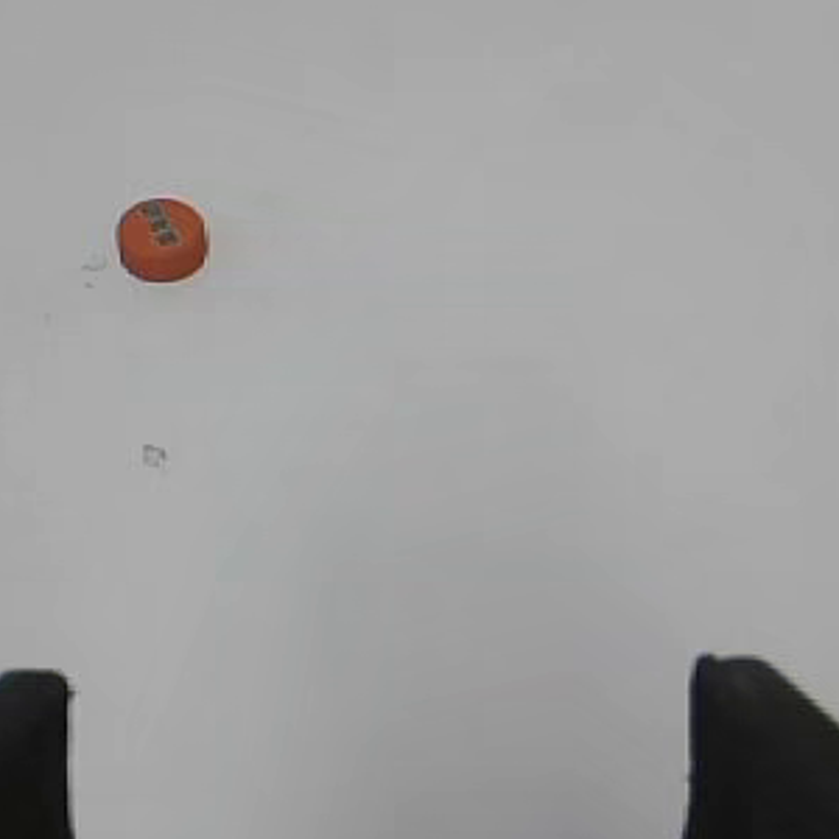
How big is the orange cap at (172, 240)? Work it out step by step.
Actual size ≈ 2.8 cm
Edge pixels: (118, 240), (205, 240)
Apparent size = 205 − 118 = 87 px
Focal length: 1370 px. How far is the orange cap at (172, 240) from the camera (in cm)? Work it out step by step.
Depth = focal length × actual size / apparent size = 1370 × 2.8 / 87 = 44.1 cm
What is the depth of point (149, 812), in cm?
34.3
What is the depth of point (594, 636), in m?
0.380
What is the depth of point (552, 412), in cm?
42.7
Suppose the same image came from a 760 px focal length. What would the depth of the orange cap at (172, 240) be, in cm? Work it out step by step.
Depth = focal length × actual size / apparent size = 760 × 2.8 / 87 = 24.5 cm
